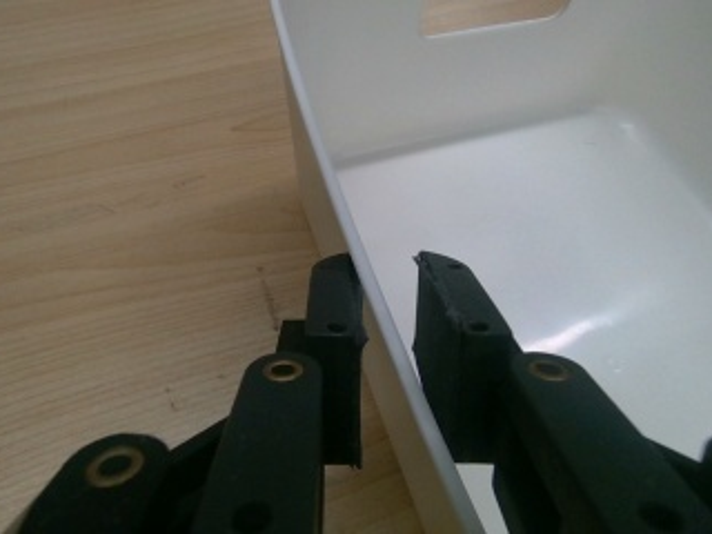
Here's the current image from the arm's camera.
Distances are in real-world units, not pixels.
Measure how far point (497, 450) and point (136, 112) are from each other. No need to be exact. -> 232 mm.
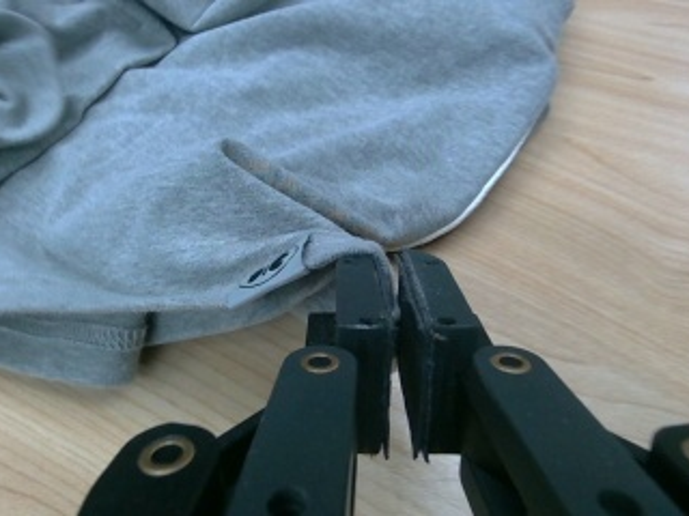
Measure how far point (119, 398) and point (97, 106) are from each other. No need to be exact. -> 142 mm.
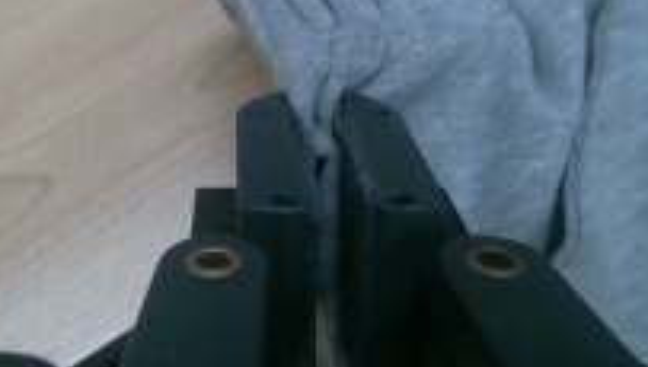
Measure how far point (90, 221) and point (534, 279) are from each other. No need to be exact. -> 95 mm.
